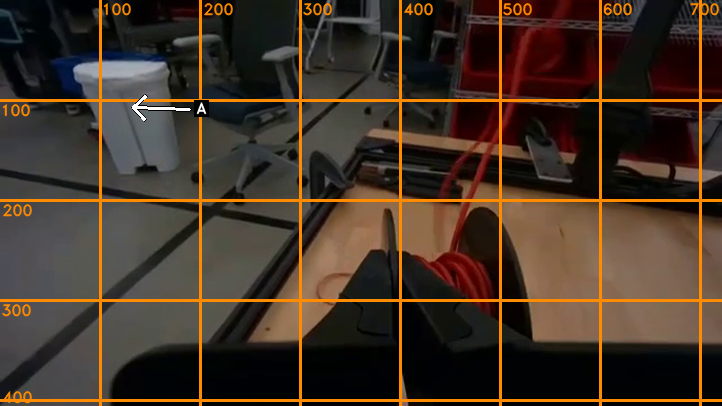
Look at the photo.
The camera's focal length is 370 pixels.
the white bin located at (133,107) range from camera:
2.01 m
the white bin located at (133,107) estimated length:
0.66 m
